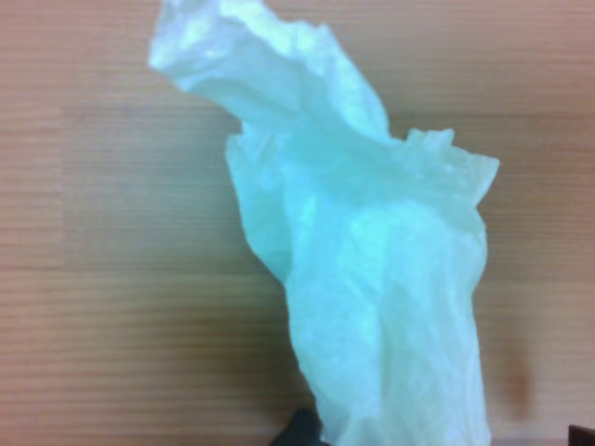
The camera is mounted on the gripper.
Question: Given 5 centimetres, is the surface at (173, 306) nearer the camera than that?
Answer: Nope

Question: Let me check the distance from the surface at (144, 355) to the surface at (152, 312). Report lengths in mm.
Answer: Around 10 millimetres, point to point.

